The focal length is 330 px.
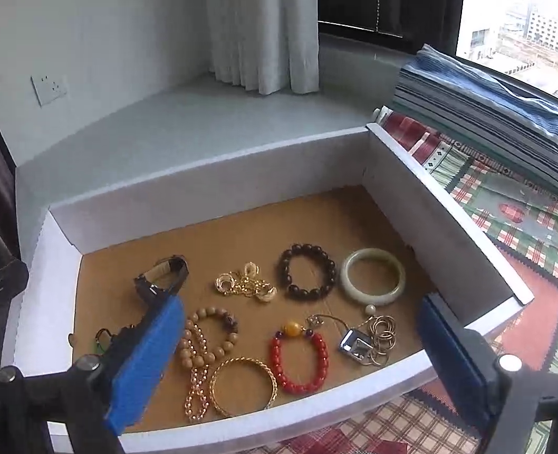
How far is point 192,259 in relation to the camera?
0.413m

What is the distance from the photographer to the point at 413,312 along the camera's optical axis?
33.5 cm

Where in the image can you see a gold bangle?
(224, 372)

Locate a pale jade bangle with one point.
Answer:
(348, 276)

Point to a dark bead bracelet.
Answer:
[284,279]

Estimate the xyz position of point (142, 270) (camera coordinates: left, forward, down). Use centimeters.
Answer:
(18.3, 40.4, 5.9)

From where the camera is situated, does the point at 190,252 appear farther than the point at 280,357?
Yes

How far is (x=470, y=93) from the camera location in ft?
1.607

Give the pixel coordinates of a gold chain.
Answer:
(246,285)

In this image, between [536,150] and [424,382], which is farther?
[536,150]

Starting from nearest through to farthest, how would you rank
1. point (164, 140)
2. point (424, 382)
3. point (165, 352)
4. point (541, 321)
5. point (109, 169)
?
point (165, 352) < point (424, 382) < point (541, 321) < point (109, 169) < point (164, 140)

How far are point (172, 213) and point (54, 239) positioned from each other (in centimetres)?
17.4

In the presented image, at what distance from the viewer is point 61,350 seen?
0.985 ft

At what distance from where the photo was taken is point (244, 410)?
277 millimetres

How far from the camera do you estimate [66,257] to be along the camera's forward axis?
381 mm

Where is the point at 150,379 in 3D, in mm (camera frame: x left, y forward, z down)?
(40, 87, 48)

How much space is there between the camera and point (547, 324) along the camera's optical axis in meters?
0.289

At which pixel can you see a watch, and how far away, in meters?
(160, 276), 0.396 meters

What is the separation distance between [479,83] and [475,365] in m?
0.635

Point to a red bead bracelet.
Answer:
(303, 388)

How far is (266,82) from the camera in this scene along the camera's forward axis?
29.34 inches

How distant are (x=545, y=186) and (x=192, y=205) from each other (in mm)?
595

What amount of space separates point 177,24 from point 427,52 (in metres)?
0.683
